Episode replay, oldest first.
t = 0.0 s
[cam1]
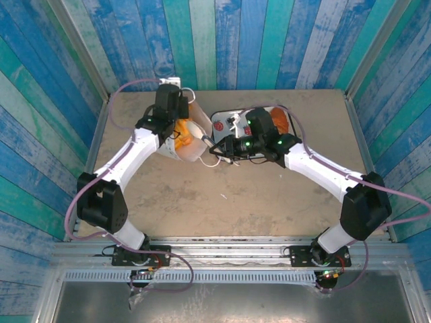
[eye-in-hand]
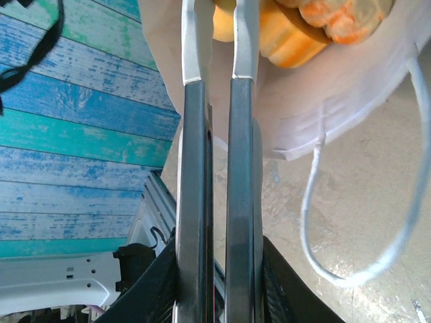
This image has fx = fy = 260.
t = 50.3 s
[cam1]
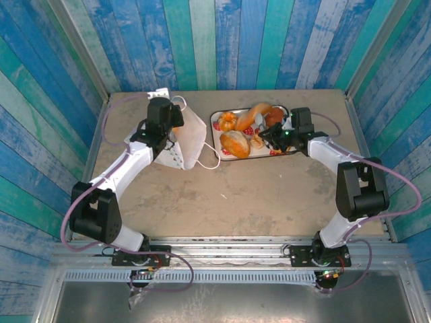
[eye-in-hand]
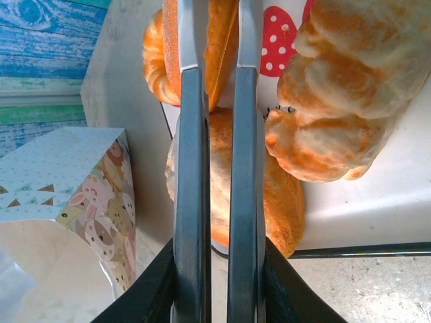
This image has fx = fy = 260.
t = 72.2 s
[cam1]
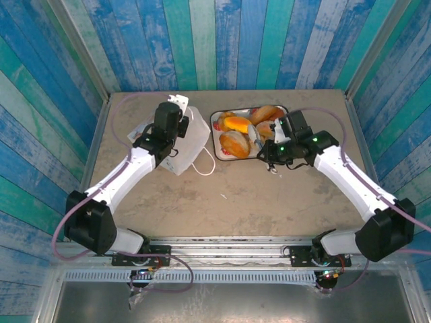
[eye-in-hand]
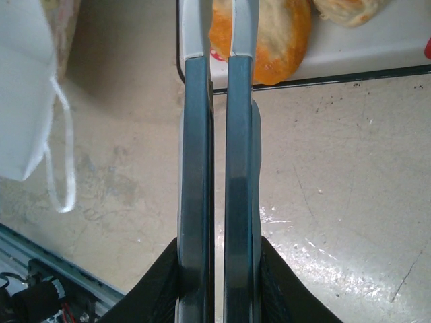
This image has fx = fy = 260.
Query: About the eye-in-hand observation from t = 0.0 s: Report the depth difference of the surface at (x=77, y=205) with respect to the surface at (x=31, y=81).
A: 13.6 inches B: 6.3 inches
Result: B
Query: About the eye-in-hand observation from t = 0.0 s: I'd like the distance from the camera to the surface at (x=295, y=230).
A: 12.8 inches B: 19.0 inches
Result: A
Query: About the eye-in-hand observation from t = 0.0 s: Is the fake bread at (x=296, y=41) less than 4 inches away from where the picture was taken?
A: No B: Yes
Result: A
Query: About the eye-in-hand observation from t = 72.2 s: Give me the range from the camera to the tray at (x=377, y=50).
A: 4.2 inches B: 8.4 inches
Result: B
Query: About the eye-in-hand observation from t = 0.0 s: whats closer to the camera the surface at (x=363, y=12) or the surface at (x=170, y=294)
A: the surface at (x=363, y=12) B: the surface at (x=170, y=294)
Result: B
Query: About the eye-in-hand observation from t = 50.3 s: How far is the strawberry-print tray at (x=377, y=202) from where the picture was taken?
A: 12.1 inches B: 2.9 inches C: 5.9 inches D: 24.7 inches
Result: C
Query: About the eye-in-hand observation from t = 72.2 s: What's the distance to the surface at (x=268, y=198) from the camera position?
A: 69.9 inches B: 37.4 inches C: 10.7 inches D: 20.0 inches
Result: C
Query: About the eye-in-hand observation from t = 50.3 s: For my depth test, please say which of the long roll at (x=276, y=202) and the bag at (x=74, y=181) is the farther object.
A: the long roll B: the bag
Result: B
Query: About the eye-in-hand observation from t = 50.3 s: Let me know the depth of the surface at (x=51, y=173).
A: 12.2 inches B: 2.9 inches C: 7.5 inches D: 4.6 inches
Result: A
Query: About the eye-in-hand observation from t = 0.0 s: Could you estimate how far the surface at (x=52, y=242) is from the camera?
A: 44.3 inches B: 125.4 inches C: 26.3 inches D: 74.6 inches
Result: C
